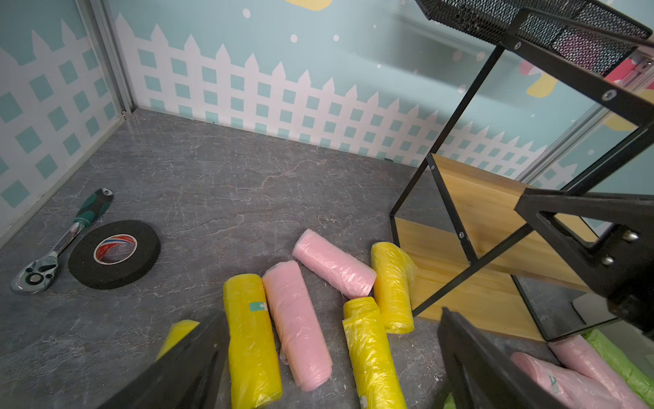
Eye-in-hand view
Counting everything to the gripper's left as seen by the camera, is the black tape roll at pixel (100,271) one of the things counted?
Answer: yes
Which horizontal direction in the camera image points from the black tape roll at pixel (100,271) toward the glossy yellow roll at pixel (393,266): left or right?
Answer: right
